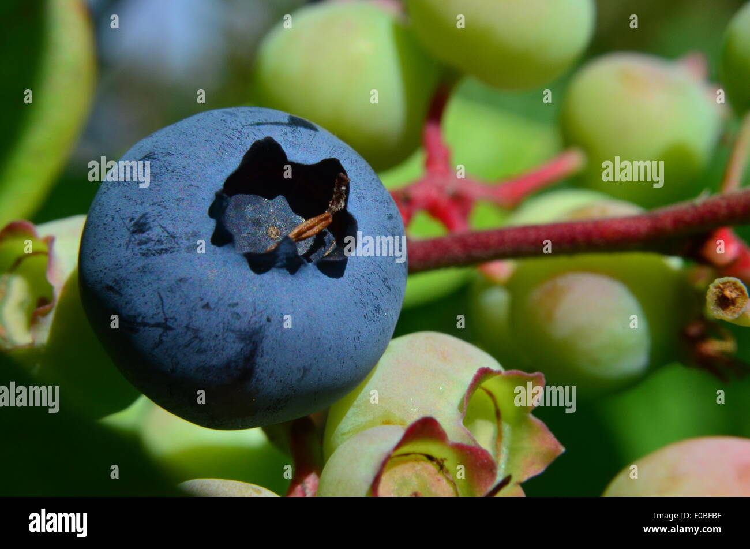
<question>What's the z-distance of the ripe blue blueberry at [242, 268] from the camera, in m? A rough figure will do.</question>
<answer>0.05 meters</answer>
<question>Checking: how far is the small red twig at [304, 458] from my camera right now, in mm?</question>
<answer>54 millimeters</answer>
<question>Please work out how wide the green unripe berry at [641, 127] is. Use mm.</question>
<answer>11 millimeters</answer>
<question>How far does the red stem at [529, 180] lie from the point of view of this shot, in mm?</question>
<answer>76 millimeters</answer>
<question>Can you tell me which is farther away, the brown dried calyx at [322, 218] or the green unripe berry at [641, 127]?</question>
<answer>The green unripe berry</answer>
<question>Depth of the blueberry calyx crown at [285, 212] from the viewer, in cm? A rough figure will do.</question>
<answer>5 centimeters</answer>
